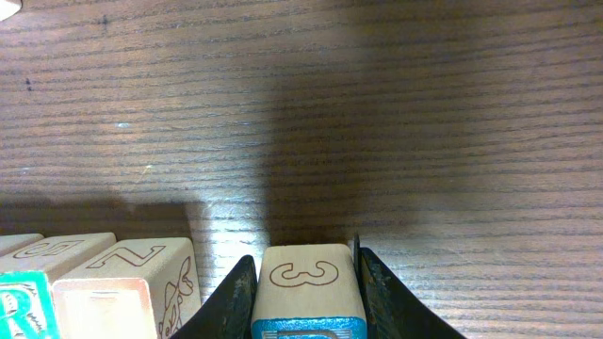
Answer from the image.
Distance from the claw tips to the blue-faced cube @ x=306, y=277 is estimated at 1.0 cm.
